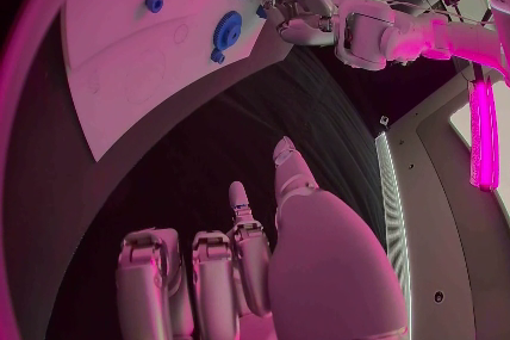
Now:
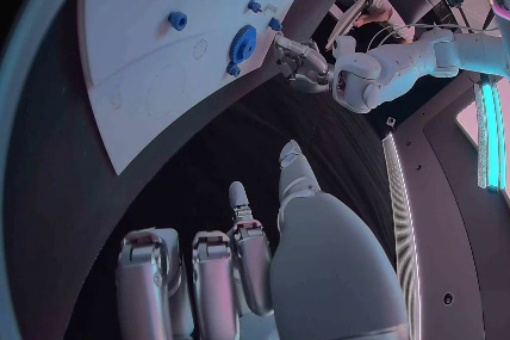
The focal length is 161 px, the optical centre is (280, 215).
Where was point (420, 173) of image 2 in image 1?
[412, 172]
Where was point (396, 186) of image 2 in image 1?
[388, 184]
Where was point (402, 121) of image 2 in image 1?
[395, 120]
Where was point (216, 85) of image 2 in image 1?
[199, 72]
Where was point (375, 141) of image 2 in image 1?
[369, 139]
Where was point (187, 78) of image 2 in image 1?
[168, 63]
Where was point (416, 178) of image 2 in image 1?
[408, 177]
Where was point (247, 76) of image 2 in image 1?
[233, 66]
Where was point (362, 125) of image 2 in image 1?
[356, 123]
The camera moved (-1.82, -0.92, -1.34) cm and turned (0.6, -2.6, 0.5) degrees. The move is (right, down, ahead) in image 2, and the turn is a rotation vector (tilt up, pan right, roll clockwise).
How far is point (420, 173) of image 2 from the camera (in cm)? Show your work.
Match in image 1: (412, 172)
Lens distortion: too large to triangulate
Depth ~ 142.5 cm
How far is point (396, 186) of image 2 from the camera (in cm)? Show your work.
Match in image 1: (388, 184)
Lens distortion: too large to triangulate
Depth ~ 168.3 cm
